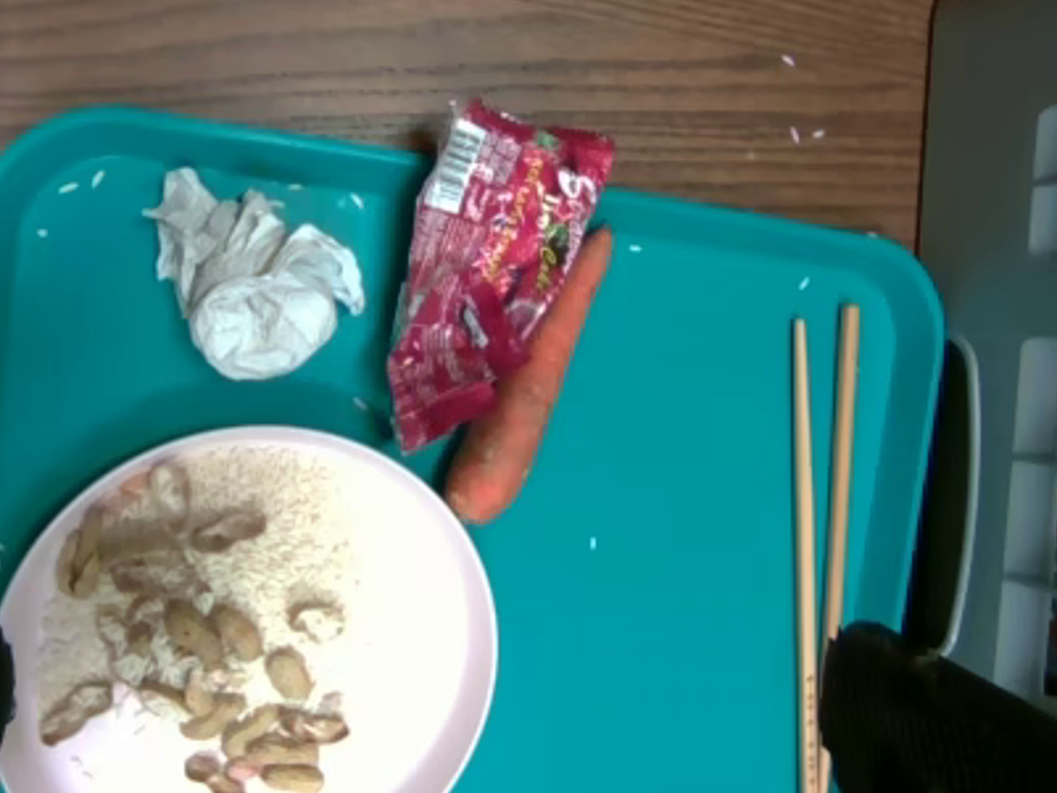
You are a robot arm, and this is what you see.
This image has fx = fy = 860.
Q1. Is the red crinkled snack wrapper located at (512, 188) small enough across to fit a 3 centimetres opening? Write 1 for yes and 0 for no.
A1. 0

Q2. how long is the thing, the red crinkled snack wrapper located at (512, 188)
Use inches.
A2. 5.0 inches

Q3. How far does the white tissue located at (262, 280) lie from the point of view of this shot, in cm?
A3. 29.8 centimetres

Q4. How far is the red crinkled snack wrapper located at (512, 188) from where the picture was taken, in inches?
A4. 12.5 inches

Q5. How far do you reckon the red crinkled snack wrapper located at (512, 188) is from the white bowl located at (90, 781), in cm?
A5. 27.1 centimetres

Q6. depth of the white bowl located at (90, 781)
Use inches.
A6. 12.5 inches

